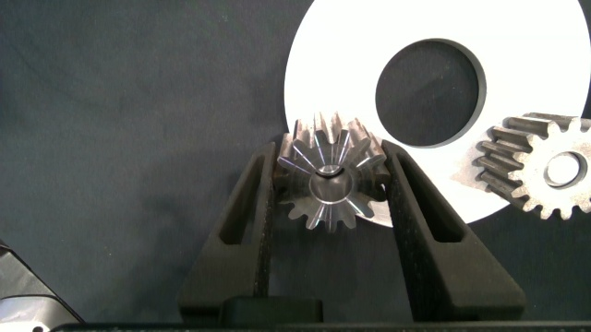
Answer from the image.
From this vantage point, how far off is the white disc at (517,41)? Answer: 125 mm
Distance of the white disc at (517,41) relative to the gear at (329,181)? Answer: 101 mm
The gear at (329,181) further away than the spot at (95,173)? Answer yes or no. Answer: no
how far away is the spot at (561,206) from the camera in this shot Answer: 117 mm
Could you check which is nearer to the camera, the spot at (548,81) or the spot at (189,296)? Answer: the spot at (189,296)
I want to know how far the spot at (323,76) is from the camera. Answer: 138 mm
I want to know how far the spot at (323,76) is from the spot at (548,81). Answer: 97 mm
